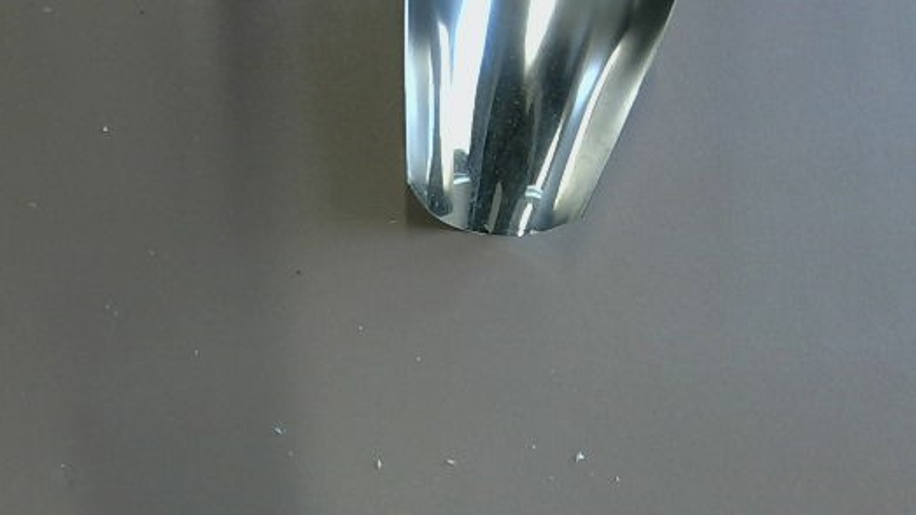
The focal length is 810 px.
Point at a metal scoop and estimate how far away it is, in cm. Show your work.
Location: (540, 35)
Edges: (405, 48), (657, 48)
Size in the image = 657 − 405 = 252 px
Physical size ≈ 9.1 cm
Distance from the camera = focal length × physical size ÷ size in the image = 810 × 9.1 ÷ 252 = 29.2 cm
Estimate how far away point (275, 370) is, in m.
0.327
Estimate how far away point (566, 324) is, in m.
0.324
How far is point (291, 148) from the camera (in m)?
0.325
